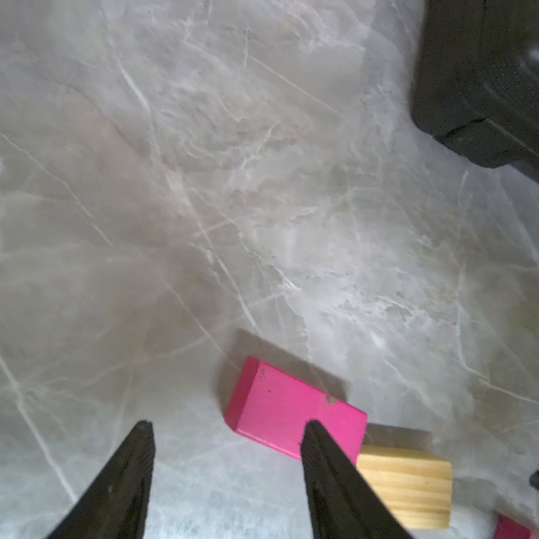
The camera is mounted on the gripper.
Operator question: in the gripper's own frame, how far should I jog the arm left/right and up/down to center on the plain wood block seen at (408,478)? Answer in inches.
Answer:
In the tool frame, pointing the fingers straight at the plain wood block seen at (408,478) calls for a shift of 3.4 inches to the right and 2.3 inches down.
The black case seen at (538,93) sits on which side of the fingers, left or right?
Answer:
Easy: right.
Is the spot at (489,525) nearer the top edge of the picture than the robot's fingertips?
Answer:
No.
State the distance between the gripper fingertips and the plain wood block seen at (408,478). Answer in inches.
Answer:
Around 4.2 inches, I'd say.
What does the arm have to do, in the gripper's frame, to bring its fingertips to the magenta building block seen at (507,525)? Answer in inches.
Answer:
Travel 6.3 inches to the right, 4.4 inches down and 1.2 inches forward.
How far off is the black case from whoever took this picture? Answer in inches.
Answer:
I'd estimate 5.7 inches.
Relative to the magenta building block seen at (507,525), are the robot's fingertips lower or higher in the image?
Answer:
In the image, the robot's fingertips appear higher than the magenta building block seen at (507,525).
